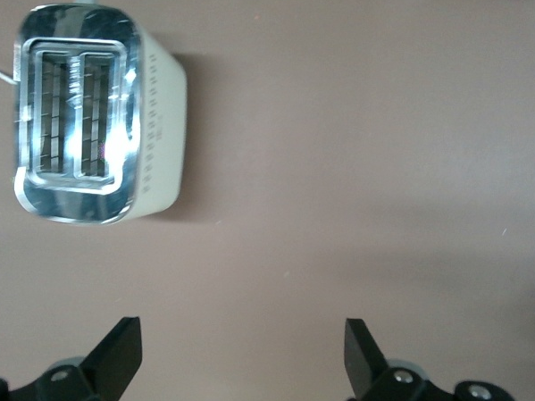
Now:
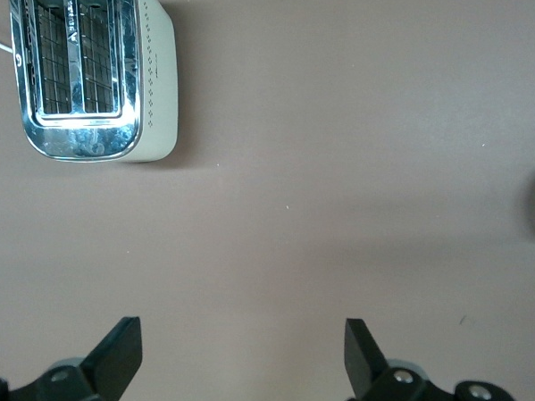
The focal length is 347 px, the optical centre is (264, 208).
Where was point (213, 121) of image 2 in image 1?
[218, 176]
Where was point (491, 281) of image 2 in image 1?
[504, 376]
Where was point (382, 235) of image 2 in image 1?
[386, 312]
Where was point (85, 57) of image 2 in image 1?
[86, 118]
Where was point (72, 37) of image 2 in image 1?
[74, 100]
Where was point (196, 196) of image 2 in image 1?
[195, 251]
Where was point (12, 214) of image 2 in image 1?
[10, 248]
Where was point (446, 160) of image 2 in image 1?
[463, 240]
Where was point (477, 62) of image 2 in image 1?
[506, 141]
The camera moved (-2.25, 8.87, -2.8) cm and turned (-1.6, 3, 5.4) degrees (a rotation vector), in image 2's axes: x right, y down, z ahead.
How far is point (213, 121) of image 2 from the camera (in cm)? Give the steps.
Match in image 1: (218, 176)
Lens distortion: small
Without the rotation = (218, 176) rotated by (1.6, -3, -5.4) degrees = (196, 171)
Disparity in y = 171 - 121 = 50 px
Pixels from centre = 171 - 208 = -37 px
Depth = (focal length * move down - pixels from centre * move ahead) / disparity = (347 * 8.87 - (-37) * (-2.8)) / 50 = (3077.89 - 103.6) / 50 = 2974.29 / 50 = 59.5 cm
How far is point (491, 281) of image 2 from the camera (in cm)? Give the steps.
Match in image 1: (504, 376)
Lens distortion: small
Without the rotation = (504, 376) rotated by (1.6, -3, -5.4) degrees = (489, 337)
Disparity in y = 337 - 281 = 56 px
Pixels from centre = 337 - 208 = 129 px
Depth = (focal length * move down - pixels from centre * move ahead) / disparity = (347 * 8.87 - 129 * (-2.8)) / 56 = (3077.89 - (-361.2)) / 56 = 3439.09 / 56 = 61.4 cm
